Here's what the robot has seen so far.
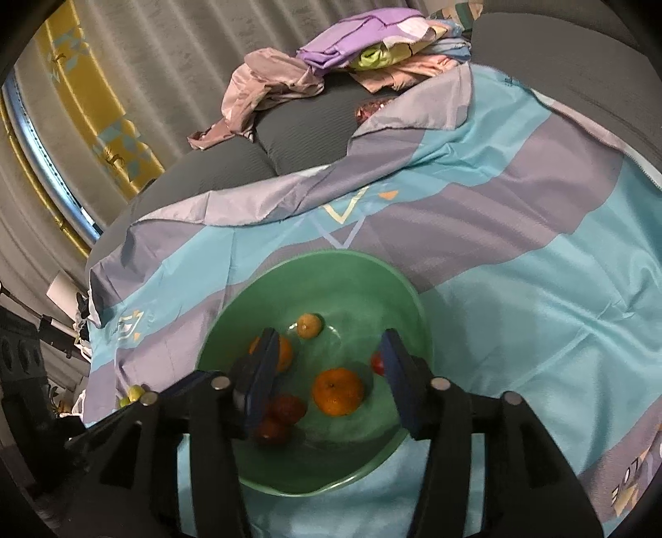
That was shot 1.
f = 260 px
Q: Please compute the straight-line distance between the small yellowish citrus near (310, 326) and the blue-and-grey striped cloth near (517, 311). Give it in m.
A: 0.212
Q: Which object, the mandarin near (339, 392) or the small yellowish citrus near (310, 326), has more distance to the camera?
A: small yellowish citrus
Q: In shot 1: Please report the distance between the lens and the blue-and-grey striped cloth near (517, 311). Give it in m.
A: 0.197
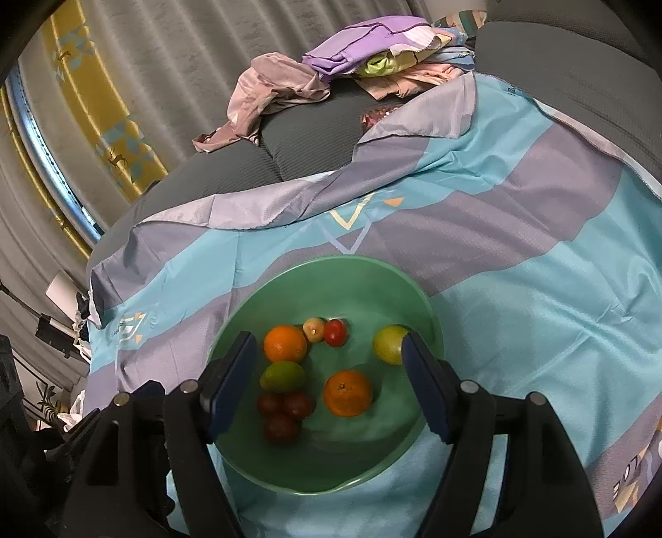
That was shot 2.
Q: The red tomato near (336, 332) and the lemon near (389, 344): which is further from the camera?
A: red tomato
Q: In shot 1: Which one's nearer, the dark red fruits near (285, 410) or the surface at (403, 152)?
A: dark red fruits near (285, 410)
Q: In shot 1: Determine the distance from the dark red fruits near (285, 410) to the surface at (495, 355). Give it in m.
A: 0.194
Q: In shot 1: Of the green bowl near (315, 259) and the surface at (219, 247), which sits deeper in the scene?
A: surface at (219, 247)
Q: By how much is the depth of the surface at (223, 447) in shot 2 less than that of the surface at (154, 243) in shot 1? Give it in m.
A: 0.405
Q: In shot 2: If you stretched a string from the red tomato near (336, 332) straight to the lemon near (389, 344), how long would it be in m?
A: 0.063
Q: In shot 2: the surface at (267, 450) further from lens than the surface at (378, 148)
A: No
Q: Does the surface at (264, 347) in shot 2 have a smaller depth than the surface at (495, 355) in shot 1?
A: No
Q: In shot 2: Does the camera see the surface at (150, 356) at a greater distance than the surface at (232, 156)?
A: No
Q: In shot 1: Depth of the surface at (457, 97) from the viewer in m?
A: 0.348
